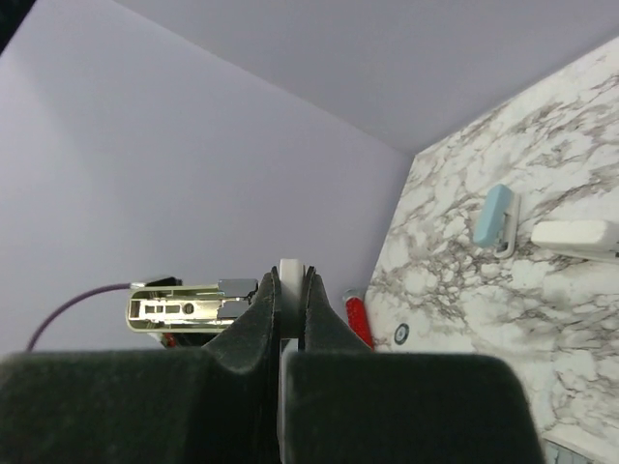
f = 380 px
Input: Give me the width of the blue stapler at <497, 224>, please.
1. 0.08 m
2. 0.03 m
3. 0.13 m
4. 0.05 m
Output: 4.
